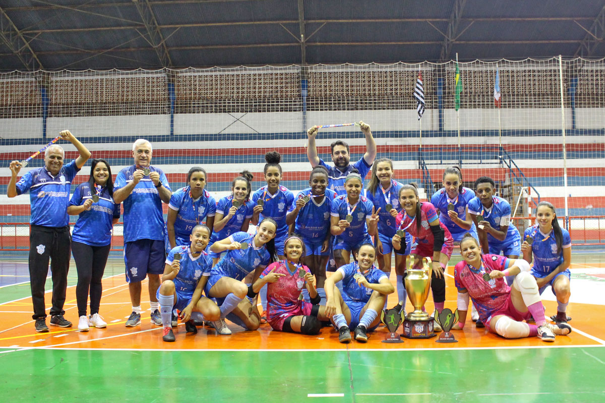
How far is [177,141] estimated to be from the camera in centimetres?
2119

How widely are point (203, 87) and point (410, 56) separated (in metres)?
9.30

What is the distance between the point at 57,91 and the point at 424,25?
16.4m

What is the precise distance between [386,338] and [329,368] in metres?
1.23

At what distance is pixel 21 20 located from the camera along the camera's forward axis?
779 inches

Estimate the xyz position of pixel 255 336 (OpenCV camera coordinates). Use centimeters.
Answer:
(-49, 141, 490)

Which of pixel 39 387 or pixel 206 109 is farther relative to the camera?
pixel 206 109

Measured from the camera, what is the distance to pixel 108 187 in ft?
18.0

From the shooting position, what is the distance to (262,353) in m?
4.15

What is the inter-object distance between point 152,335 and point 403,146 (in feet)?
56.5

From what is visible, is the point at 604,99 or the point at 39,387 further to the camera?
the point at 604,99

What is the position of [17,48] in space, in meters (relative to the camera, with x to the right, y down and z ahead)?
(-12.53, -6.72, 20.62)

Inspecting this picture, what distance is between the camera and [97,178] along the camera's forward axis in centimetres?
535

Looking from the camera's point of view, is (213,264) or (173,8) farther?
(173,8)

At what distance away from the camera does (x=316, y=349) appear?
4.26 meters

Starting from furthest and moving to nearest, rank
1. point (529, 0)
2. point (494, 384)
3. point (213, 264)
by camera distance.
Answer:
point (529, 0) → point (213, 264) → point (494, 384)

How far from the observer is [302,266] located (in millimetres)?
4969

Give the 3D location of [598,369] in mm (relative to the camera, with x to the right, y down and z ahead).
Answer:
(2240, 1271, 3549)

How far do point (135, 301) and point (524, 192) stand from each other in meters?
15.8

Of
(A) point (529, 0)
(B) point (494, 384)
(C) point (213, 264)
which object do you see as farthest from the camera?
(A) point (529, 0)

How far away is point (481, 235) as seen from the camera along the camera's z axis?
18.2ft

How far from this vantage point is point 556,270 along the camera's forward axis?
5.24 metres

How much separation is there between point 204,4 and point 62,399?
1824 cm
